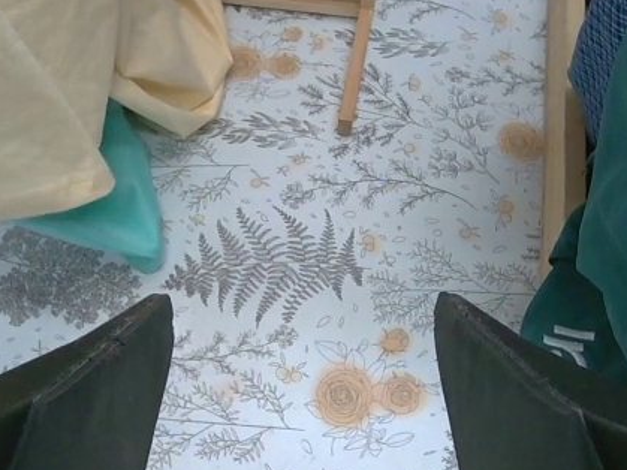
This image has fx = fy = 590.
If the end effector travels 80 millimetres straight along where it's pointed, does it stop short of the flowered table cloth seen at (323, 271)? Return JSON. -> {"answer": true}
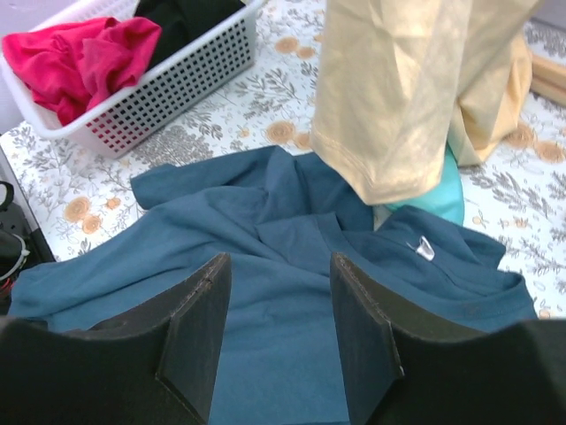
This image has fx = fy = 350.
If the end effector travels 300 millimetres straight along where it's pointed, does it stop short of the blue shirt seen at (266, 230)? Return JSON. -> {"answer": false}
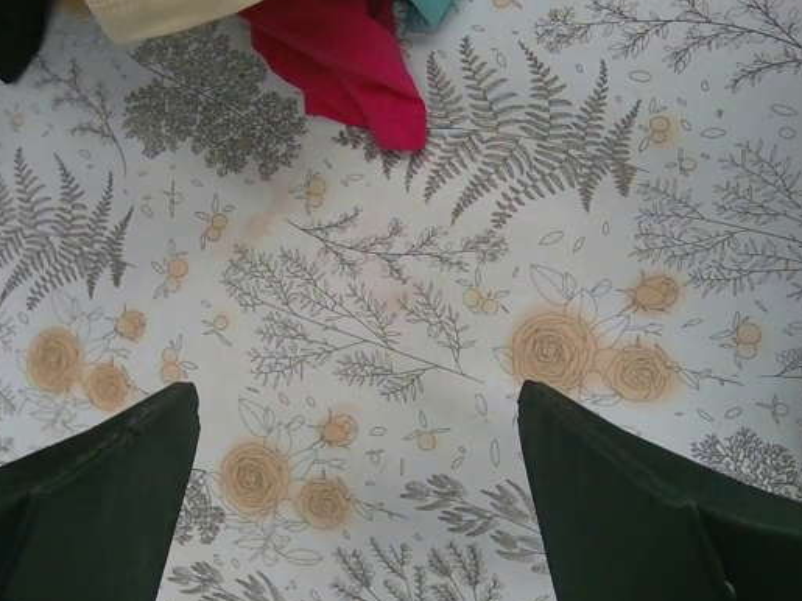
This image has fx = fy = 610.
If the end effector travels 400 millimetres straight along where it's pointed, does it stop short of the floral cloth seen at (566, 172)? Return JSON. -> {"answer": false}
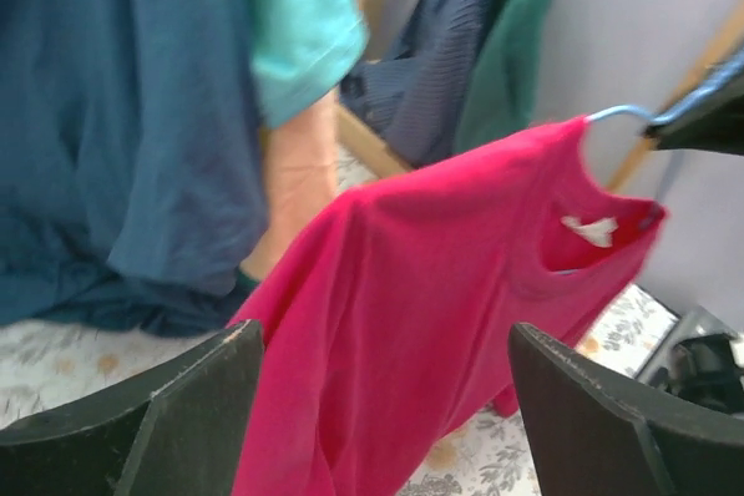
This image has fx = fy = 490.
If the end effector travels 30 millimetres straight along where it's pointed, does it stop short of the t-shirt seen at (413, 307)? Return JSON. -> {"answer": true}
